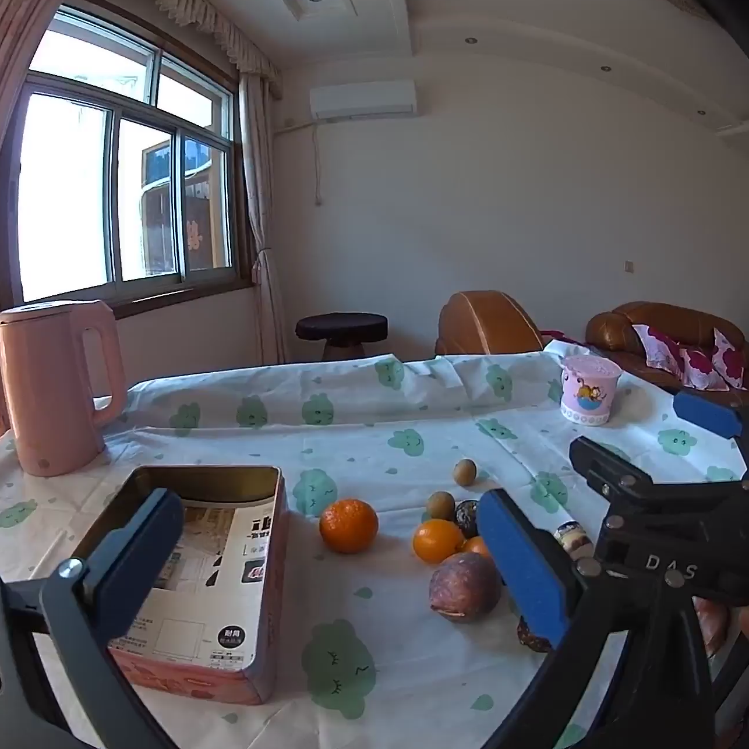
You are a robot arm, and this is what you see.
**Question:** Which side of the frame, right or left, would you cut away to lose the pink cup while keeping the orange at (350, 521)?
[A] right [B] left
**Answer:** A

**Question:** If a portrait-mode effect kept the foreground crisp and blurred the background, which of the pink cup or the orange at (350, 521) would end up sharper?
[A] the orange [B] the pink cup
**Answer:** A

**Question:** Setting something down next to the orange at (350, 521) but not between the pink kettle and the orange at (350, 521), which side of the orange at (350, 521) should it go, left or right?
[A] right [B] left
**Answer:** A

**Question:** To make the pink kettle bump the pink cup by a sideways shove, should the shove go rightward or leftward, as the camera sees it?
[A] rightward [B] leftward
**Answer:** A

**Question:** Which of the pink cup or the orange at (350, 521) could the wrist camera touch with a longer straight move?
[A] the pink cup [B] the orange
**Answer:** A

